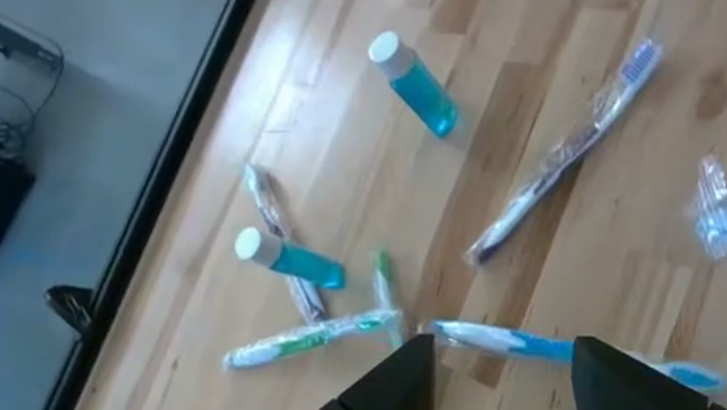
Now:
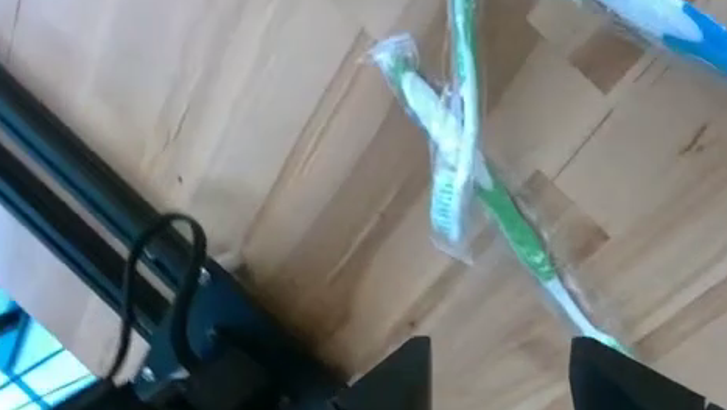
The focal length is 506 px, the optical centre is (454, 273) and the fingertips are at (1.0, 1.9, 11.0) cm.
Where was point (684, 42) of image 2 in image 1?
[519, 349]
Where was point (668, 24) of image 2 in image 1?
[509, 343]
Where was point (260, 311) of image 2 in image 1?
out of view
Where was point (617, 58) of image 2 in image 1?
[493, 368]
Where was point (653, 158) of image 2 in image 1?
out of view
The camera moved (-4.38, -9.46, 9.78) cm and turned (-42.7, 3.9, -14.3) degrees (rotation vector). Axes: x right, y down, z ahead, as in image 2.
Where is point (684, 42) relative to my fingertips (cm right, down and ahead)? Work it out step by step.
In image 1: (519, 349)
Lens distortion: small
Without the rotation = (519, 349) rotated by (42.7, -3.9, 14.3) degrees = (522, -51)
Shift in x = 522 - 684 = -162 px
Pixels from centre = 522 - 454 = 68 px
Depth = (focal length * move right - pixels from centre * move ahead) / shift = (506 * (-4.38) - 68 * 9.78) / (-162) = (-2216.28 - 665.04) / (-162) = -2881.32 / (-162) = 17.8 cm
Right of the camera = (x - centre x) * depth / focal length = (684 - 454) * 17.8 / 506 = 8.1 cm
Down from the camera = (y - centre y) * depth / focal length = (42 - 273) * 17.8 / 506 = -8.1 cm
From the fingertips = (right, down, depth) - fingertips = (8.1, -8.1, 17.8) - (1.0, 1.9, 11.0) = (7.1, -10.0, 6.8) cm
Is that point where the fingertips would close? no
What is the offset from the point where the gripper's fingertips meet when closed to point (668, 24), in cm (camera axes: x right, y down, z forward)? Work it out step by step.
In image 1: (509, 343)
Lens distortion: small
Without the rotation = (509, 343) rotated by (42.7, -3.9, 14.3) degrees = (513, -63)
Shift in x = 513 - 668 = -155 px
Pixels from centre = 513 - 454 = 59 px
Depth = (focal length * move right - pixels from centre * move ahead) / shift = (506 * (-4.38) - 59 * 9.78) / (-155) = (-2216.28 - 577.02) / (-155) = -2793.3 / (-155) = 18.0 cm
Right of the camera = (x - centre x) * depth / focal length = (668 - 454) * 18.0 / 506 = 7.6 cm
Down from the camera = (y - centre y) * depth / focal length = (24 - 273) * 18.0 / 506 = -8.9 cm
From the fingertips = (right, down, depth) - fingertips = (7.6, -8.9, 18.0) - (1.0, 1.9, 11.0) = (6.6, -10.8, 7.0) cm
Is that point where the fingertips would close? no
